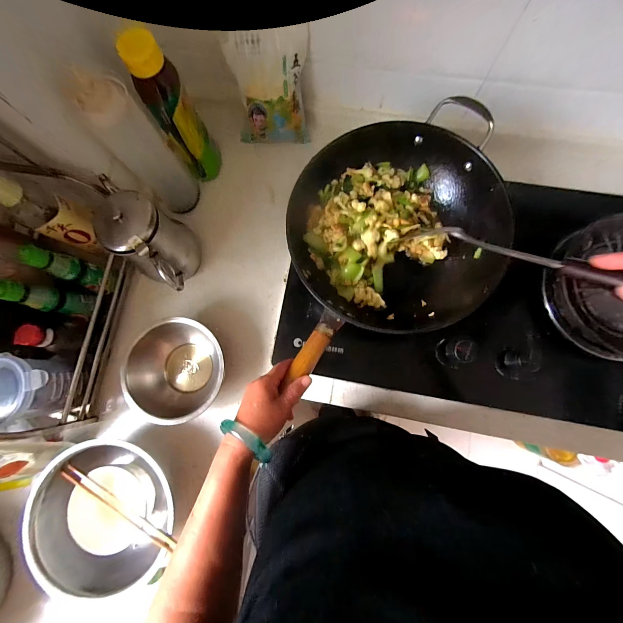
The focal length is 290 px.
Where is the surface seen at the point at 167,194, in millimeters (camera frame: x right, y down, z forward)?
(-273, -220, 547)

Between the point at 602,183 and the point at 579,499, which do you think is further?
the point at 579,499

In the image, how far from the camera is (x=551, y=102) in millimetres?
525

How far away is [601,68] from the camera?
18.66 inches

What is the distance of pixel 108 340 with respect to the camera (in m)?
0.549

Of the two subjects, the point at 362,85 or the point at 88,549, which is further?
the point at 362,85

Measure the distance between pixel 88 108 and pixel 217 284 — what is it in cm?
31.3

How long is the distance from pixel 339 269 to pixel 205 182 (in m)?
0.355

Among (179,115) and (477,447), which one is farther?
(477,447)

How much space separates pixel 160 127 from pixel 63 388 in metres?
0.464

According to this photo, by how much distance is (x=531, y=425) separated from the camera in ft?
1.691

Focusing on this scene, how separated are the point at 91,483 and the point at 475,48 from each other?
3.132ft

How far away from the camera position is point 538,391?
1.778 feet

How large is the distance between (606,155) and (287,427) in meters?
0.791

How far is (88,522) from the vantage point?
1.533ft

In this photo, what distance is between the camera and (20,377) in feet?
1.365

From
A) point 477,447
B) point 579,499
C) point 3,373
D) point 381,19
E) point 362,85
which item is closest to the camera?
point 3,373

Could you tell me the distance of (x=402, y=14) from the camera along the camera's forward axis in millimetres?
488

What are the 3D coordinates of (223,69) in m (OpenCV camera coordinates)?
(-0.166, -0.452, 0.546)

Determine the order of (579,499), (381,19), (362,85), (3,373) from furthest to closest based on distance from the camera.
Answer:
(579,499) → (362,85) → (381,19) → (3,373)

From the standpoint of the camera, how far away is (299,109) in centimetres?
56.1

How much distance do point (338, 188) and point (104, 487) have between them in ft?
2.116

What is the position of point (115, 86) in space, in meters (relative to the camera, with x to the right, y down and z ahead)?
(-0.255, -0.291, 0.376)
